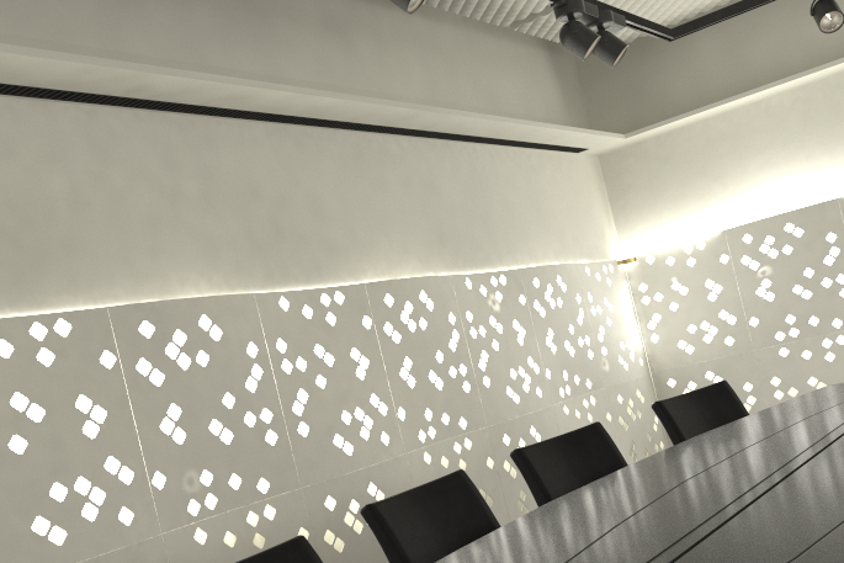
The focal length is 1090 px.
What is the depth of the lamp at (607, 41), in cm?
369.0
